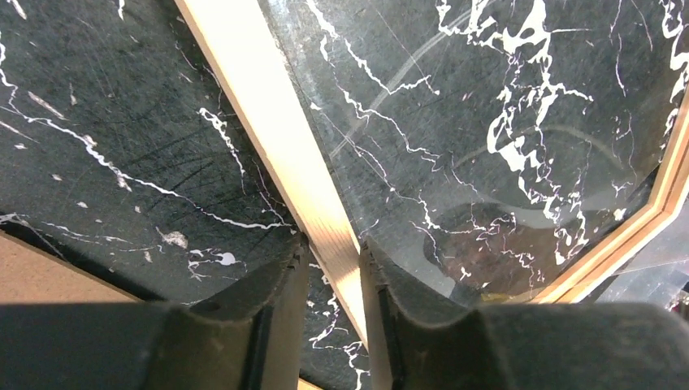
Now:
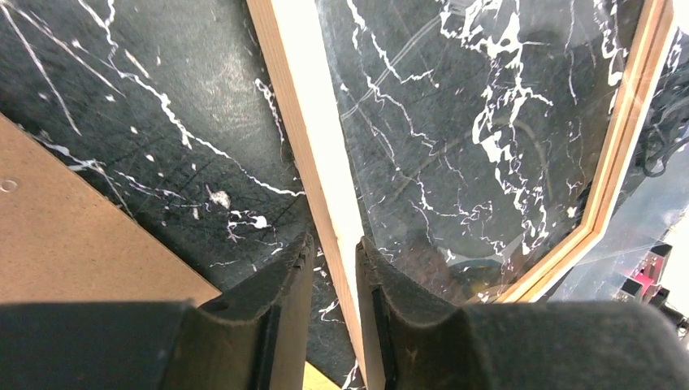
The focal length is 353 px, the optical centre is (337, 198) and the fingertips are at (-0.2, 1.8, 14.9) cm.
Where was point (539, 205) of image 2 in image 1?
[577, 212]
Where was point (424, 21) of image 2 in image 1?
[415, 19]
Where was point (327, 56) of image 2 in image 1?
[290, 73]
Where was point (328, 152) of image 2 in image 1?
[310, 176]
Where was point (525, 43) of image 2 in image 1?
[554, 31]
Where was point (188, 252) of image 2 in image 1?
[145, 294]
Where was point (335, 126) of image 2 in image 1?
[313, 149]
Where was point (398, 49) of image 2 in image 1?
[383, 56]
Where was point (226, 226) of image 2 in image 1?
[186, 266]
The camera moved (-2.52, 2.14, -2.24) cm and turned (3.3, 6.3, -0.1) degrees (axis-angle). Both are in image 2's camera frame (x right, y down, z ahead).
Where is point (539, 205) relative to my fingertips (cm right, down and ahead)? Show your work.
Match in image 1: (577, 212)
Lens distortion: small
Without the rotation = (577, 212) rotated by (-3.3, -6.3, 0.1) degrees = (525, 231)
Parallax in y = 231 - 205 = 26 px
Pixels from centre = 231 - 198 = 33 px
Depth = (focal length * move down - pixels from centre * move ahead) / parallax = (353 * 2.14 - 33 * (-2.24)) / 26 = (755.42 - (-73.92)) / 26 = 829.34 / 26 = 31.9 cm
Right of the camera ≈ 18.5 cm
Down from the camera ≈ 0.7 cm
From the fingertips = (right, down, depth) - fingertips = (18.5, 0.7, 31.9) - (-0.2, 1.8, 14.9) = (18.7, -1.1, 17.0) cm
Would closing now pinch that exact spot? no
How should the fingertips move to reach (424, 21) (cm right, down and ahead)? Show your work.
Match in image 1: (415, 19)
Lens distortion: small
Without the rotation = (415, 19) rotated by (-3.3, -6.3, 0.1) degrees = (374, 47)
Parallax in x = 374 - 424 = -50 px
Pixels from centre = 374 - 337 = 37 px
Depth = (focal length * move right - pixels from centre * move ahead) / parallax = (353 * (-2.52) - 37 * (-2.24)) / (-50) = (-889.56 - (-82.88)) / (-50) = -806.68 / (-50) = 16.1 cm
Right of the camera = (x - centre x) * depth / focal length = (424 - 337) * 16.1 / 353 = 4.0 cm
Down from the camera = (y - centre y) * depth / focal length = (21 - 198) * 16.1 / 353 = -8.1 cm
From the fingertips = (right, down, depth) - fingertips = (4.0, -8.1, 16.1) - (-0.2, 1.8, 14.9) = (4.2, -9.9, 1.2) cm
Would closing now pinch that exact spot? no
